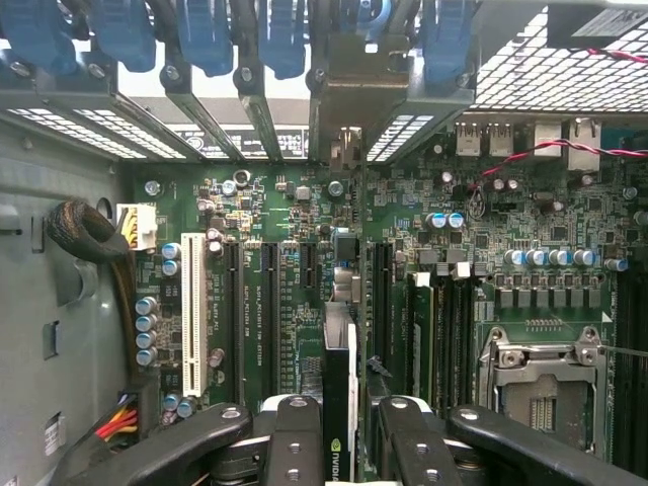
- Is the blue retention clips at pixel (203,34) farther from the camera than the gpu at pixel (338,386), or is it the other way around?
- The gpu.
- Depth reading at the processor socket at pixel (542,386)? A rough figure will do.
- About 23cm.
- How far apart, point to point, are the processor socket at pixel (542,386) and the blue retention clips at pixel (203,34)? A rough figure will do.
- About 24cm.
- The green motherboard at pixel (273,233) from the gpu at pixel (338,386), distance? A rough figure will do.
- About 12cm.
